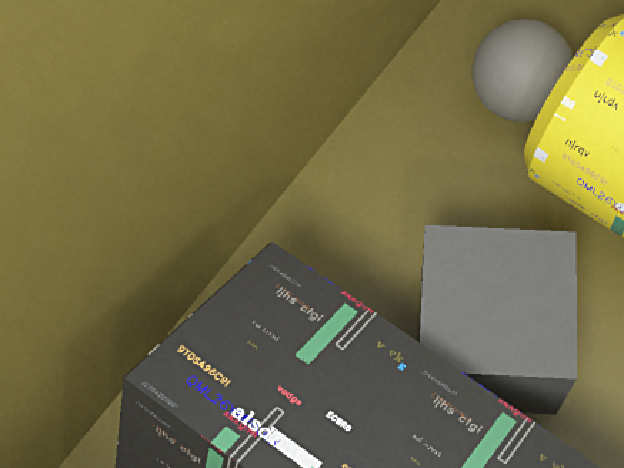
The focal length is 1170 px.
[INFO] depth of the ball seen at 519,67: 17.2 inches
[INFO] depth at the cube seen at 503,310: 15.2 inches
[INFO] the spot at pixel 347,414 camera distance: 13.7 inches
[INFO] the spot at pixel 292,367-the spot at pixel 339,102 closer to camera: the spot at pixel 292,367
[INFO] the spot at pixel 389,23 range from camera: 17.9 inches
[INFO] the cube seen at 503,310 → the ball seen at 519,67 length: 4.0 inches
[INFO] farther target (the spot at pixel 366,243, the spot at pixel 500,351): the spot at pixel 366,243
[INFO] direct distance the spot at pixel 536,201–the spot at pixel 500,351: 3.7 inches
